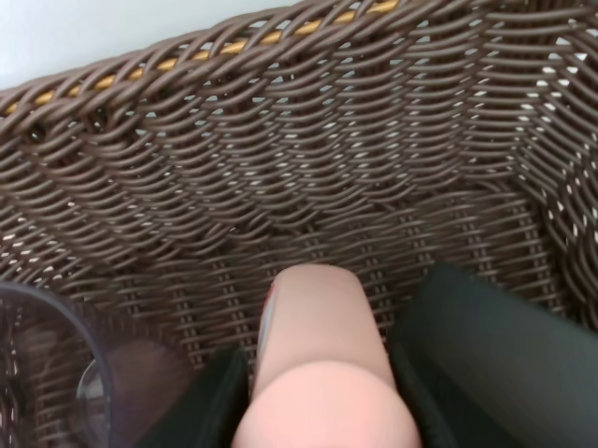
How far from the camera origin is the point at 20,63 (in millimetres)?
310

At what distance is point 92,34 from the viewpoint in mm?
310

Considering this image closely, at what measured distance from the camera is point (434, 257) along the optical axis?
29.6cm

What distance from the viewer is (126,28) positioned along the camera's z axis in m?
0.309

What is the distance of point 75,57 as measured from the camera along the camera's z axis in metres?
0.310

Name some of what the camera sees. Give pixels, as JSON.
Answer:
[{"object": "translucent mauve cup", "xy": [48, 372]}, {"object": "pink bottle", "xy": [321, 365]}]

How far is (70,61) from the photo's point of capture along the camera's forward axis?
0.310 metres

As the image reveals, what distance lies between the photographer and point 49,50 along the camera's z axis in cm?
31.0
